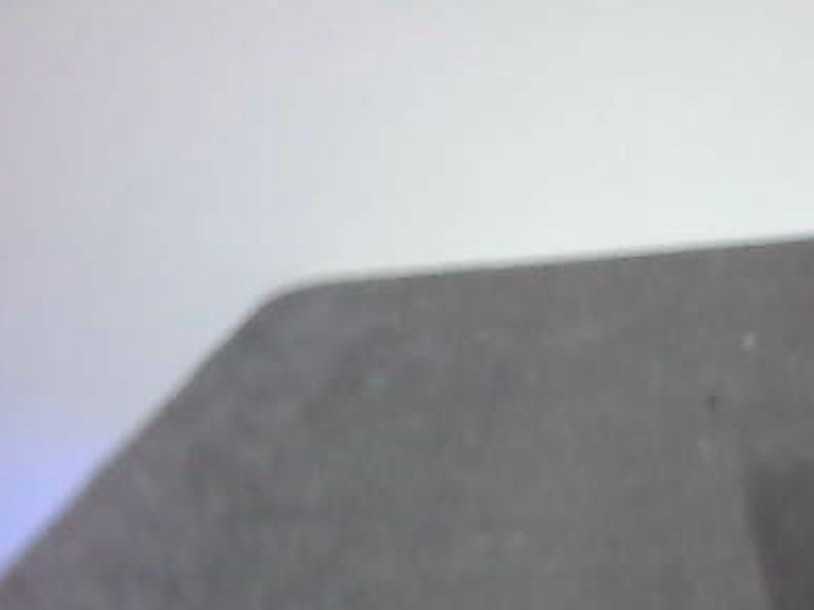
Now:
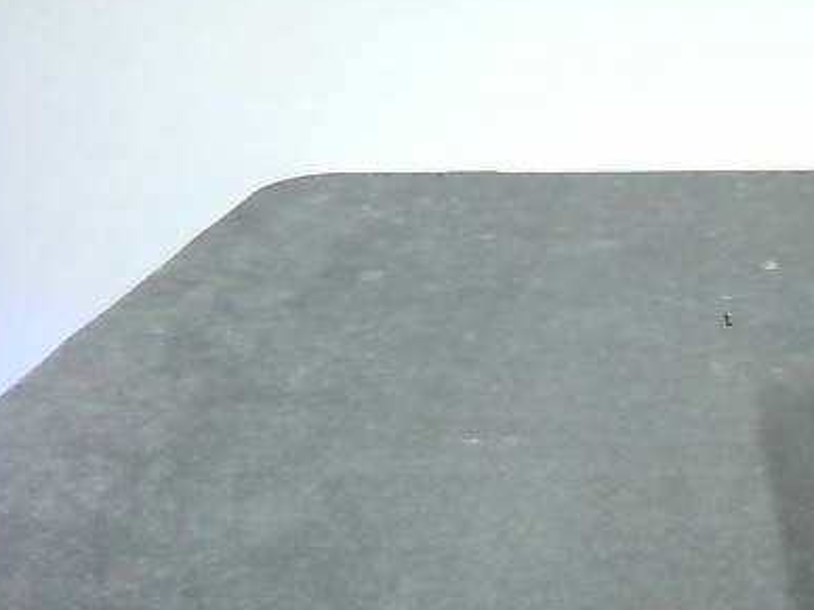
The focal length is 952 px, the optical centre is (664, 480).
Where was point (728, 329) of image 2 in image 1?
[713, 409]
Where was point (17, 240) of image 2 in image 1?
[37, 366]
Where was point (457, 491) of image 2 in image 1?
[470, 592]
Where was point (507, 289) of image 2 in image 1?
[504, 385]
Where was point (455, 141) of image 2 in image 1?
[445, 241]
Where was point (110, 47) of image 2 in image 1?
[115, 181]
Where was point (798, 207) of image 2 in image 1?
[773, 278]
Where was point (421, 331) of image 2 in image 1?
[426, 434]
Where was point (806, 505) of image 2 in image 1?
[794, 582]
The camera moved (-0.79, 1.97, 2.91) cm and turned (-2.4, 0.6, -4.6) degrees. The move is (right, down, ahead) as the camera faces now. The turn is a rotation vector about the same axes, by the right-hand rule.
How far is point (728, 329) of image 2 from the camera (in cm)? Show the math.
In image 1: (713, 409)
Lens distortion: small
Without the rotation = (713, 409) rotated by (2.4, -0.6, 4.6) degrees = (710, 373)
Parallax in y = 373 − 329 = 44 px
Pixels from centre = 373 − 480 = -107 px
Depth = (focal length × move down − pixels from centre × move ahead) / parallax = (952 × 1.97 − (-107) × 2.91) / 44 = (1875.44 − (-311.37)) / 44 = 2186.81 / 44 = 49.7 cm
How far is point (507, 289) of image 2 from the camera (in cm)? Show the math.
In image 1: (504, 385)
Lens distortion: small
Without the rotation = (504, 385) rotated by (2.4, -0.6, 4.6) degrees = (503, 331)
Parallax in y = 331 − 289 = 42 px
Pixels from centre = 331 − 480 = -149 px
Depth = (focal length × move down − pixels from centre × move ahead) / parallax = (952 × 1.97 − (-149) × 2.91) / 42 = (1875.44 − (-433.59)) / 42 = 2309.03 / 42 = 55.0 cm
